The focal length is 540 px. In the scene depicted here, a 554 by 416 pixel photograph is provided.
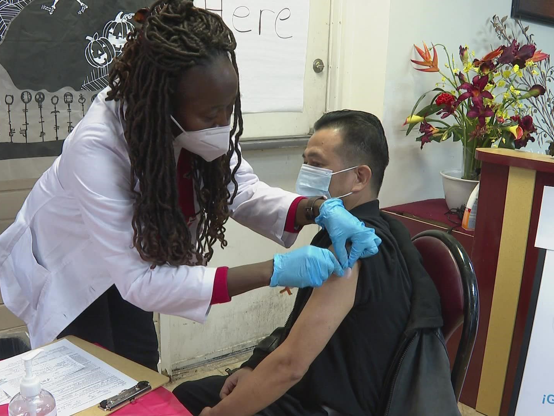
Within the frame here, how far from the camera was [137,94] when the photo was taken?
109 centimetres

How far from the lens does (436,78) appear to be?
2804mm

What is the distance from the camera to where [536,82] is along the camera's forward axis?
135 inches

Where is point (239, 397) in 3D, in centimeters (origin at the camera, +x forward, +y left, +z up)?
(114, 8, -40)

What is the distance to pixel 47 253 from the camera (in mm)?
1272

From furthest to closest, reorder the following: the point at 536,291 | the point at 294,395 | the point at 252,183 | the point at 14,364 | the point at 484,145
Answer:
the point at 484,145, the point at 536,291, the point at 252,183, the point at 294,395, the point at 14,364

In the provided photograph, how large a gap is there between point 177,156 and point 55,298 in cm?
43

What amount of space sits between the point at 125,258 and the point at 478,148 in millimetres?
1615

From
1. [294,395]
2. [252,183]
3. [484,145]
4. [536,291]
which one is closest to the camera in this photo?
[294,395]

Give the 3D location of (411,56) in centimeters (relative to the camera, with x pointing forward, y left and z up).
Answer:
(266, -66, 75)

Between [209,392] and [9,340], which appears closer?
[209,392]

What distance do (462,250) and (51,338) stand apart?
3.15 ft

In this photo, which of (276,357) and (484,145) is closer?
(276,357)

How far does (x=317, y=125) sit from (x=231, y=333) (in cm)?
137

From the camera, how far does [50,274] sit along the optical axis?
1.25 m

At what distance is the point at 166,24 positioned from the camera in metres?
1.02

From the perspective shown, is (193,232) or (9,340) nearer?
(193,232)

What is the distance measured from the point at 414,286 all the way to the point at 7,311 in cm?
151

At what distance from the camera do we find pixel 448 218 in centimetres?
239

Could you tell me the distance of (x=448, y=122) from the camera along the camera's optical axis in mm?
2916

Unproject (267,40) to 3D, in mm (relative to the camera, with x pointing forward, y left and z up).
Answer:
(2300, 41, 719)

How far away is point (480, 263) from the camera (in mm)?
2014

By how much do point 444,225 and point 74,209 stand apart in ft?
5.24
